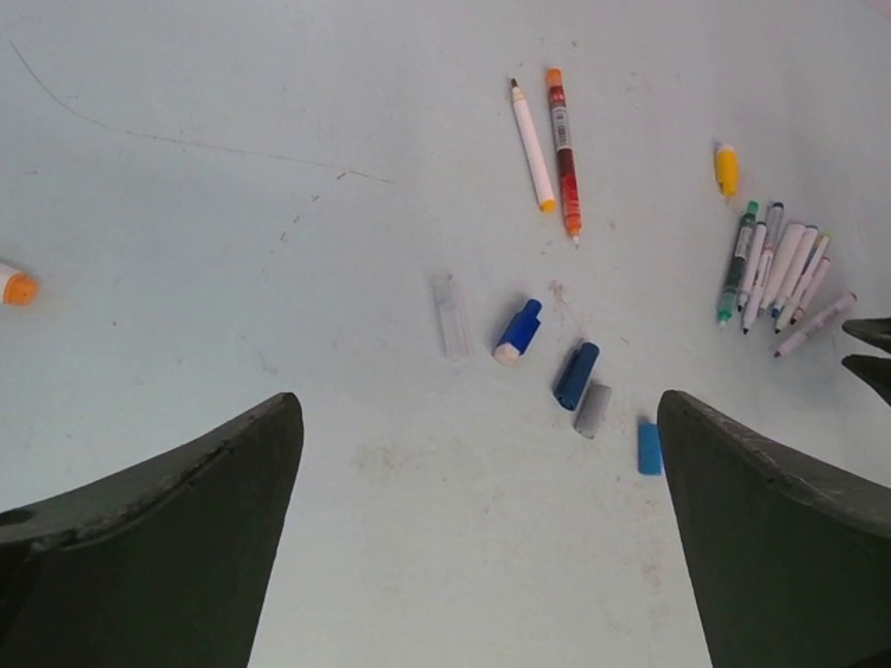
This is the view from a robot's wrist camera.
- If this scene were split into depth-ordered layers for compositing, would the layer for the orange cap at [20, 291] sit below the layer for the blue cap at [578, 369]?
- No.
- Assuming the blue cap at [578, 369] and the orange cap at [20, 291] were identical in real size, which would cover fewer pixels, the orange cap at [20, 291] or the blue cap at [578, 369]?
- The blue cap.
- Would the blue cap at [578, 369] have to shift right in the image to move horizontally toward the orange cap at [20, 291]?
- No.
- If the orange cap at [20, 291] should be pushed toward the blue cap at [578, 369], do the fingers go on its left or right side in the camera image?
- Left.
